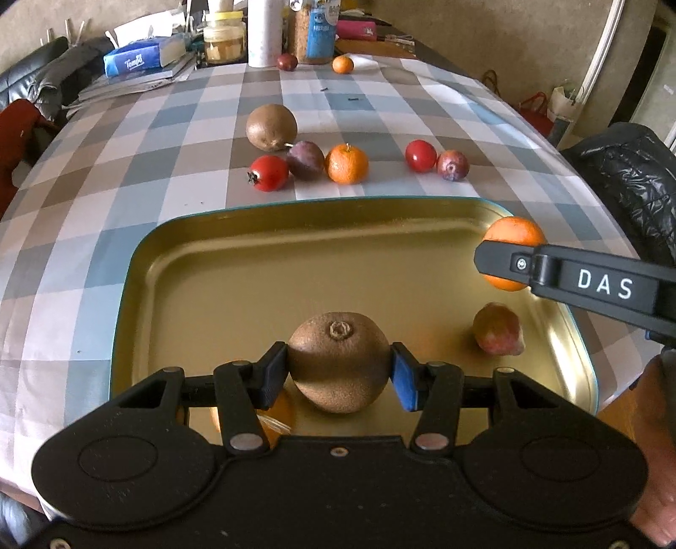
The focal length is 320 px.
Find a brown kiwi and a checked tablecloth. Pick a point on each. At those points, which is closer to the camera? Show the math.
Brown kiwi: at (338, 360), depth ≈ 12.6 cm
Checked tablecloth: at (126, 178), depth ≈ 27.6 cm
Compare the depths: 12.6 < 27.6
Closer: brown kiwi
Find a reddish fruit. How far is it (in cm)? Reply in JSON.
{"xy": [497, 330], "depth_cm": 18.4}
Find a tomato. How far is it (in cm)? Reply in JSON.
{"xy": [268, 173], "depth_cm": 25.5}
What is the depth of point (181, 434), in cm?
5.7
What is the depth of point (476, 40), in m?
1.377
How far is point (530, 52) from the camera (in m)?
1.416
